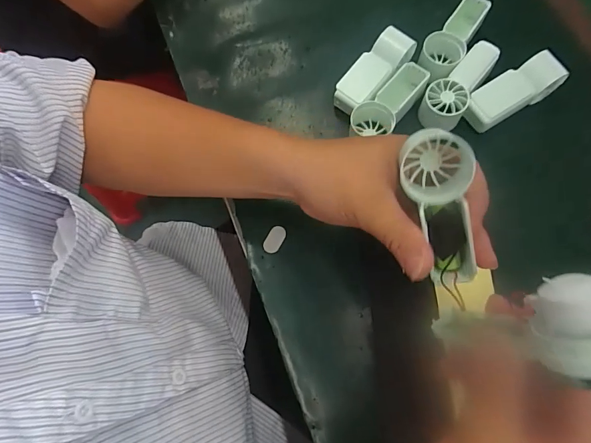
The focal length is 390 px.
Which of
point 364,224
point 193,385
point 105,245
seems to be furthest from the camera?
point 193,385

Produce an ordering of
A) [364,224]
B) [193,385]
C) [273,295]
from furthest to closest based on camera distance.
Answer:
[273,295] → [193,385] → [364,224]

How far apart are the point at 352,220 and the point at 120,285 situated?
0.169 m

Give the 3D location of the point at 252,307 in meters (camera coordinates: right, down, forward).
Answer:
(-0.053, 0.105, 0.480)

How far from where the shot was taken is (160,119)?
0.970 feet

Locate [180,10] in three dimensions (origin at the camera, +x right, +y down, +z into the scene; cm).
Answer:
(-13.2, -24.4, 45.0)

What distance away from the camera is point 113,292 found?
266 millimetres

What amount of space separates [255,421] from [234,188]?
28.7cm

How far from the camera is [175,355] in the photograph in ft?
0.982

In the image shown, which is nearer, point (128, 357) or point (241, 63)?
point (128, 357)

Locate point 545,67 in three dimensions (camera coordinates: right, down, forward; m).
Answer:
(0.229, -0.141, 0.356)

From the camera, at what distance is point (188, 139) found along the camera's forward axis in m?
0.290

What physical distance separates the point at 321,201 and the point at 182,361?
0.548 ft

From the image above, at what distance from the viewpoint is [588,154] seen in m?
0.351

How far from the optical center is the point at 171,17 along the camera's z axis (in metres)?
0.444

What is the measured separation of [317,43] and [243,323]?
0.342 metres

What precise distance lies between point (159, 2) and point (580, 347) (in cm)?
50.5

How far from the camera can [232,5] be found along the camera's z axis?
0.447 meters

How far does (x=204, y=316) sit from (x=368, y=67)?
287 mm

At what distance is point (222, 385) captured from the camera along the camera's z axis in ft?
1.077

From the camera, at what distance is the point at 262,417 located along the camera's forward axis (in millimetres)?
440

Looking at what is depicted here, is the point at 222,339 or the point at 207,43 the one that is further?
the point at 207,43

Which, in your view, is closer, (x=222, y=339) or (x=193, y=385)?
(x=193, y=385)
